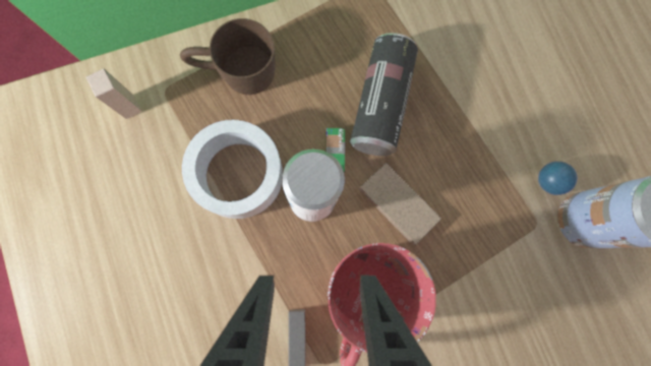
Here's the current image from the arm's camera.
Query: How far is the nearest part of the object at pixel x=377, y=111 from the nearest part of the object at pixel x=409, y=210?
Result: 0.3 inches
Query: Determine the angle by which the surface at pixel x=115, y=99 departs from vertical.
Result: 0°
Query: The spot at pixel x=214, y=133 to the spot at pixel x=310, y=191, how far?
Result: 6.1 inches
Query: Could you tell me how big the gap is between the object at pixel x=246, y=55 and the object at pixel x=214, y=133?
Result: 1.7 inches
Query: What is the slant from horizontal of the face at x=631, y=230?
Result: 90°
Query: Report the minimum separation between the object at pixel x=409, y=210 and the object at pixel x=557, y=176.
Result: 4.9 inches
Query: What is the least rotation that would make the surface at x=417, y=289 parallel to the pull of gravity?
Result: 4°
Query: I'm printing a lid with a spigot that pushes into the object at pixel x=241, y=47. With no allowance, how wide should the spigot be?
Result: 2.6 inches
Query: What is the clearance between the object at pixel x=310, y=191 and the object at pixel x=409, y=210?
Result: 1.1 inches
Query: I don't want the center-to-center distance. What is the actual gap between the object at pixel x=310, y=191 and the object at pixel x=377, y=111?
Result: 1.9 inches
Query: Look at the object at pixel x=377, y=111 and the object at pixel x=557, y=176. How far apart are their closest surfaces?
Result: 6.7 inches
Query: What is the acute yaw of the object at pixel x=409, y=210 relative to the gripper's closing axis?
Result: 46°
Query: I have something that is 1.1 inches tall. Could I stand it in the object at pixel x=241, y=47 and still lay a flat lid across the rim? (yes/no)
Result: Yes
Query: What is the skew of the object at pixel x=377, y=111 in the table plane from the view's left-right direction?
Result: 76°
